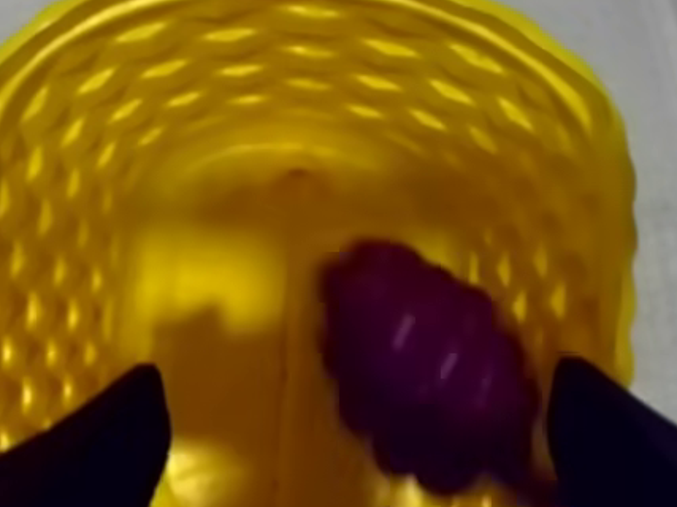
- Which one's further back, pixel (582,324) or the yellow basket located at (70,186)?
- The yellow basket located at (70,186)
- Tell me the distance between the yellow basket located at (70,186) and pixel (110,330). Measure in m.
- 0.061 m
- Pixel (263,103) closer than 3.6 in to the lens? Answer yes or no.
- No
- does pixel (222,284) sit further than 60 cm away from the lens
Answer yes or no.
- No
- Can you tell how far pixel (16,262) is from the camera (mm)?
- 170 mm
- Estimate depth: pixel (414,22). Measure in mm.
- 168 mm
